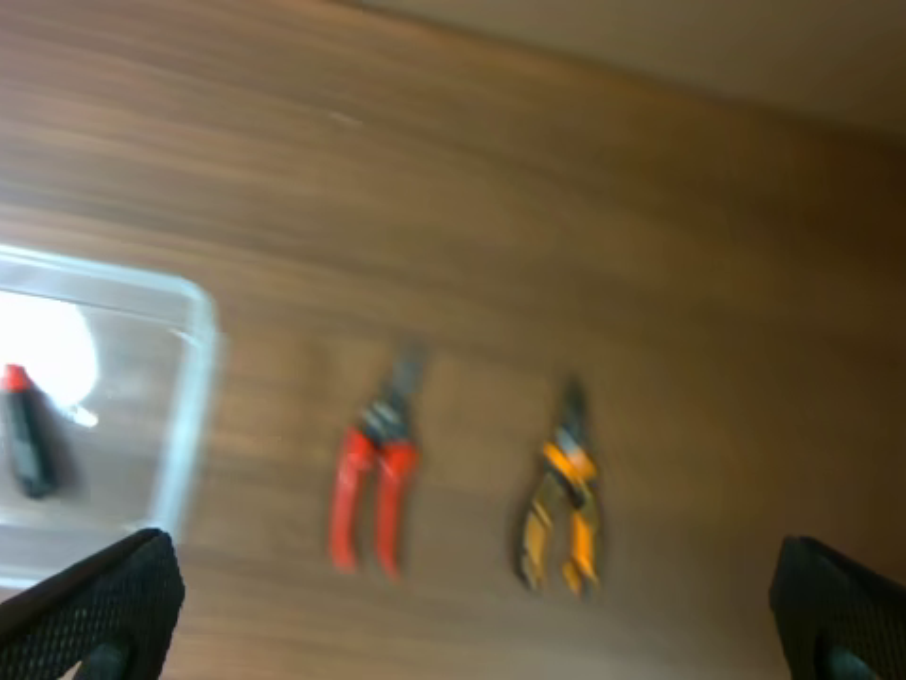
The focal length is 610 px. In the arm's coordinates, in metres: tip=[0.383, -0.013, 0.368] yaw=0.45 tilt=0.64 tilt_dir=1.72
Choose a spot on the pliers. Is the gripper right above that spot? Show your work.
Pliers: pixel (380, 442)
Going straight down, the gripper lands at: (368, 471)
Offset right in the image ≈ 0.008 m
Offset up in the image ≈ 0.022 m
Image right, in the arm's axes = (cos(yaw), sin(yaw)) = (cos(0.45), sin(0.45)) = (0.900, 0.435)
Image up, in the arm's axes = (-sin(yaw), cos(yaw)) = (-0.435, 0.900)
Move = offset right × image right + offset up × image up = 0.008 × (0.900, 0.435) + 0.022 × (-0.435, 0.900) = (-0.002, 0.023) m
New position = tip + move = (0.383, -0.013) + (-0.002, 0.023) = (0.381, 0.010) m
Distance to move = √((-0.002)² + 0.023²) = 0.023 m
Lined up (within 0.02 m)? 0.023 ≥ 0.02, so no
